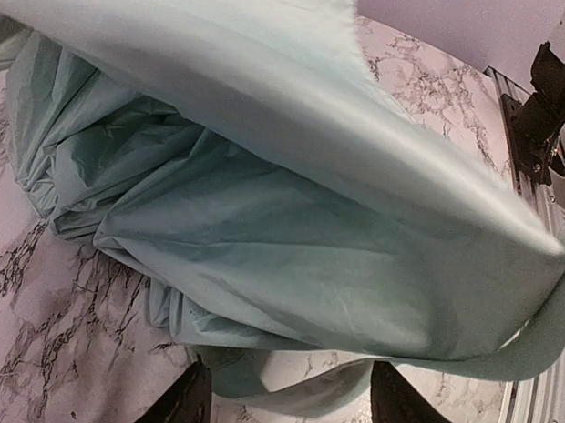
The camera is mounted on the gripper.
| the surface at 441,109 camera range | 33.9 cm |
| farthest of the surface at 468,83 and the surface at 162,370 | The surface at 468,83 |
| distance from camera to the surface at 43,320 | 15.6 cm |
| d_depth(the surface at 122,293, the surface at 218,204) | 6.9 cm |
